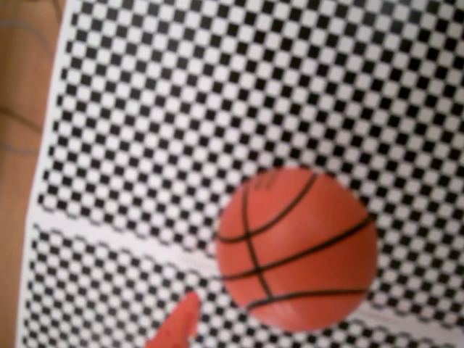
the basketball est. width = 2.1 inches
